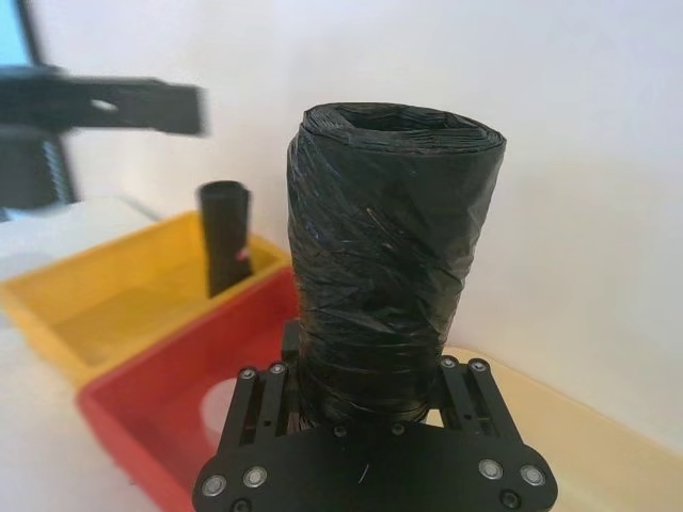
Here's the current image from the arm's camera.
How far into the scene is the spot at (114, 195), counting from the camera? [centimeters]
72.8 cm
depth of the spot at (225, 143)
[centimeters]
49.9 cm
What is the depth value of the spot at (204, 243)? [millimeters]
426 mm
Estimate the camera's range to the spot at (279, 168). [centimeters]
45.8 cm
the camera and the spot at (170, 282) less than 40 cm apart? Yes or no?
No
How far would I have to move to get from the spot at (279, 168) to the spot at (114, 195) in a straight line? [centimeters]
42.7 cm
